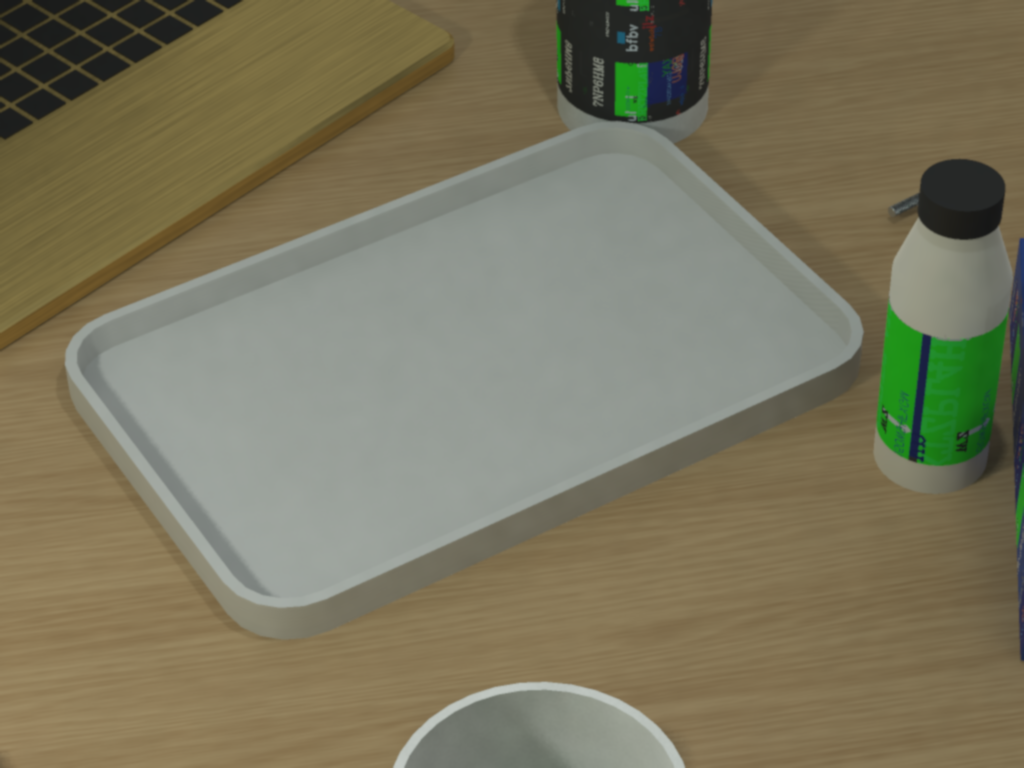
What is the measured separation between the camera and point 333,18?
4.128 ft

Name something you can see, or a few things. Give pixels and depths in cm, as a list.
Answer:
- bottle (945,332): 98.6 cm

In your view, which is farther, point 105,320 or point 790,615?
point 105,320

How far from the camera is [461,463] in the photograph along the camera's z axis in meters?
1.053

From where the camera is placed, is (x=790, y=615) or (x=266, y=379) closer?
(x=790, y=615)

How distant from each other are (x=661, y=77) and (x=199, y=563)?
31.6 cm

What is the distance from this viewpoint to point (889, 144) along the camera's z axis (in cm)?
120.1

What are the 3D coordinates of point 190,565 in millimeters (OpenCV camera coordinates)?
(-120, 68, 1020)

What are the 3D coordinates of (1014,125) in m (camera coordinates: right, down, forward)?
(0.223, -0.115, 1.210)

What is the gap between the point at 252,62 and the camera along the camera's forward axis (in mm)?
1234

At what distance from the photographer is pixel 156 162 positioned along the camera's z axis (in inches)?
46.49

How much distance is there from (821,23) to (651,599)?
0.375 metres

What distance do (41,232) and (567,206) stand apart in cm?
22.3

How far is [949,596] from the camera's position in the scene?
1002 millimetres

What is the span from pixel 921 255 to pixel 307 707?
27.2 cm

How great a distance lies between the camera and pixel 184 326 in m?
1.115

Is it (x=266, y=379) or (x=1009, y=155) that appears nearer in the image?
(x=266, y=379)

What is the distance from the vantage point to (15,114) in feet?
3.958
